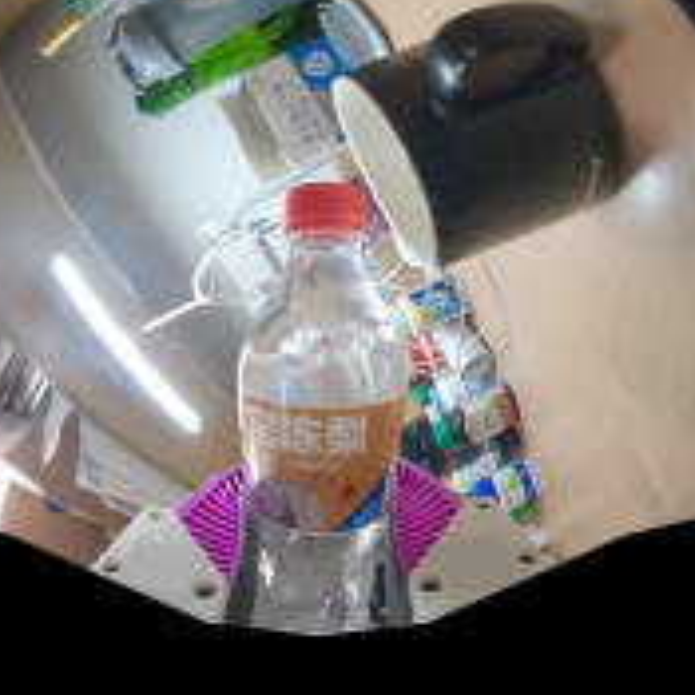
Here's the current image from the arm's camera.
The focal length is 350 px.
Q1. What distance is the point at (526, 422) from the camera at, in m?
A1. Maybe 0.394 m.

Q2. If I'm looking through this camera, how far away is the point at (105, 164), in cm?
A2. About 45.6 cm from the camera.

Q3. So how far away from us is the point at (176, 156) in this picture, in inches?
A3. Roughly 19.4 in from the viewpoint.

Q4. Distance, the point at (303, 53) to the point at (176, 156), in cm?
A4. I'd say 34.6 cm.

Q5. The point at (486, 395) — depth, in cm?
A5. The camera is 42.1 cm from the point at (486, 395).

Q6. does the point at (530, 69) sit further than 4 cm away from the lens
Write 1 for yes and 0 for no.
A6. 1

